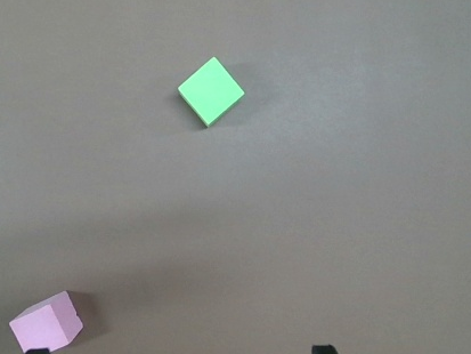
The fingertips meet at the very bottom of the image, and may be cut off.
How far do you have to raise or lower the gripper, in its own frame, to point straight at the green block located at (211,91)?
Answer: Up: 0.138 m.
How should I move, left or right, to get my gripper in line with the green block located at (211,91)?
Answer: Right.
